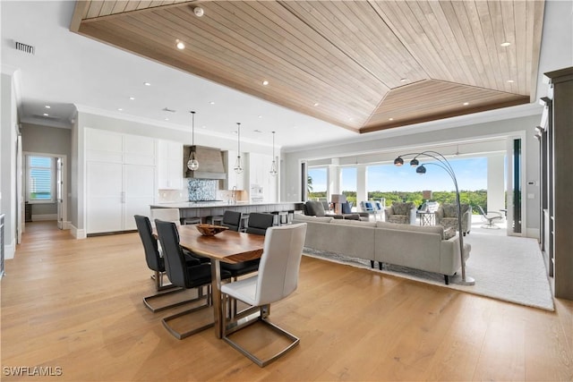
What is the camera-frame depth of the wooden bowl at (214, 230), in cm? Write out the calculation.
Edge pixels: (196, 226), (229, 229)
Physical size parallel to the image plane ≈ 35.3 cm
Size in the image = √((229 − 196)² + (229 − 226)²) = 33 px
Focal length ≈ 270 px
Distance = focal length × physical size / size in the image = 270 × 35.3 / 33 = 288.8 cm
